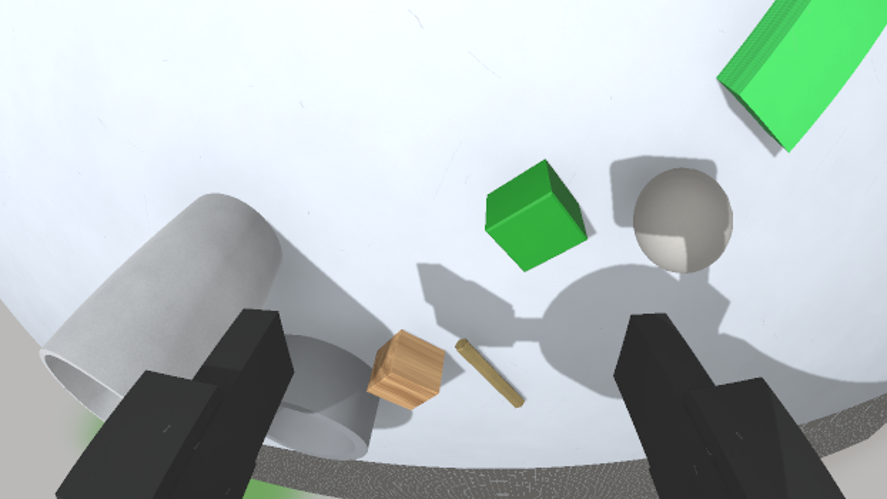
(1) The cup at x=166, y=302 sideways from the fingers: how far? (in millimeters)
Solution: 102 millimeters to the left
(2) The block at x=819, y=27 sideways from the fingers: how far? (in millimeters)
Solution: 122 millimeters to the right
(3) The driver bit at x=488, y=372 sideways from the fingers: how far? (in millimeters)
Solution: 20 millimeters to the right
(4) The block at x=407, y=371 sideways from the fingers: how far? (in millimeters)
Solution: 25 millimeters to the left
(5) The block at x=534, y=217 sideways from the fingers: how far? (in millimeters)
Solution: 27 millimeters to the right
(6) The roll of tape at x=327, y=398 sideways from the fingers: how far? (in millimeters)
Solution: 73 millimeters to the left
